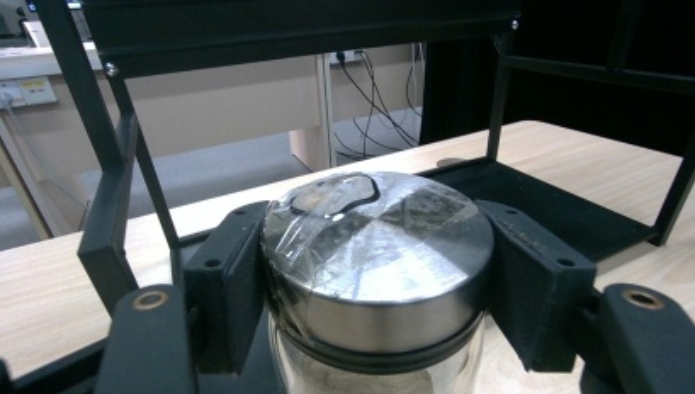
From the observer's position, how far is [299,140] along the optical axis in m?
2.136

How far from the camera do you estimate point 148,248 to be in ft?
1.178

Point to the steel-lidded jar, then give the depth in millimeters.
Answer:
(376,252), 67 millimeters

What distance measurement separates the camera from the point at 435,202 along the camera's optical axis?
81 mm

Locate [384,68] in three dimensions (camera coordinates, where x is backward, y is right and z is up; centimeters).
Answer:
(-176.2, 17.7, 61.0)

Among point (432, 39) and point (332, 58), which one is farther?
point (332, 58)

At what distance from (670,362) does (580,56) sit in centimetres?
140.2

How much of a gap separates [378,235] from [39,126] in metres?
1.614

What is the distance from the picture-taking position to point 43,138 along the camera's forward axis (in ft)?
4.172

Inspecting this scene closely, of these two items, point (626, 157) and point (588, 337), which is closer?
point (588, 337)

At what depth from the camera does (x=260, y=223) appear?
87 millimetres

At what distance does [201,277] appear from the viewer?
6.5 centimetres

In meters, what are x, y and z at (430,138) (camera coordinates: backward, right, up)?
(-1.576, 0.353, 0.249)

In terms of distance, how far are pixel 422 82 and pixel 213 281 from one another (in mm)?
1948

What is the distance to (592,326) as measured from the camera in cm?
6.1

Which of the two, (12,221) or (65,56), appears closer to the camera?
(65,56)

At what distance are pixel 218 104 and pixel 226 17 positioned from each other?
1338mm

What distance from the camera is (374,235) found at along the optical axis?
0.071 metres
